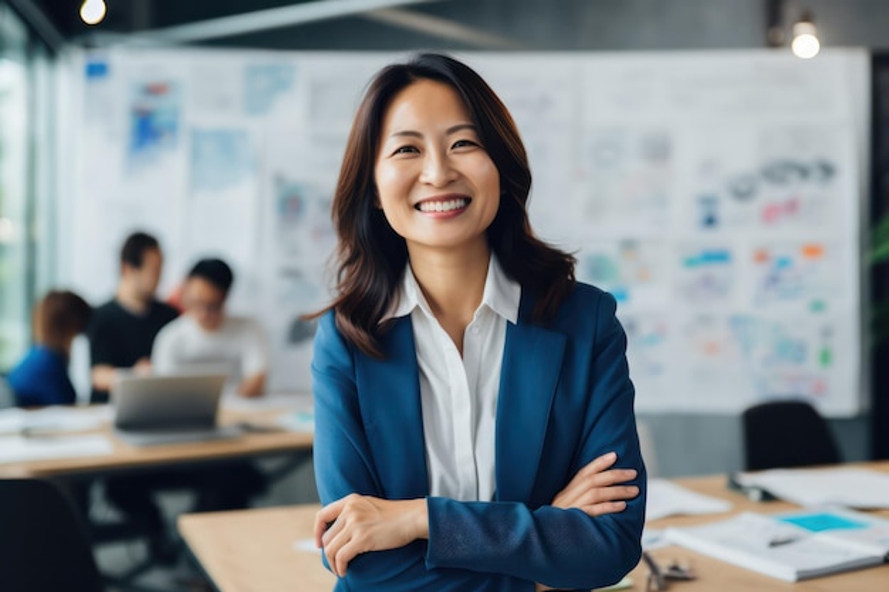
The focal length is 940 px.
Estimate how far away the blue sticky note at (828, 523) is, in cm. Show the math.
Edges: (780, 519), (867, 526)
Actual span ~ 19.9 cm
Span in the image = sqrt((867 - 780)**2 + (526 - 519)**2) = 87 px
Distance from the camera = focal length * actual span / span in the image = 940 * 19.9 / 87 = 215.0 cm
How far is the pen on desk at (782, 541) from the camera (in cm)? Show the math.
Edges: (767, 545), (800, 537)
Actual span ~ 7.0 cm
Span in the image = sqrt((800 - 767)**2 + (545 - 537)**2) = 34 px
Distance from the camera = focal length * actual span / span in the image = 940 * 7.0 / 34 = 193.5 cm
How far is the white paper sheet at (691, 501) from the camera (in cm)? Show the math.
Edges: (645, 514), (731, 503)
Actual span ~ 21.8 cm
Span in the image = sqrt((731 - 645)**2 + (514 - 503)**2) = 87 px
Distance from the camera = focal length * actual span / span in the image = 940 * 21.8 / 87 = 235.5 cm
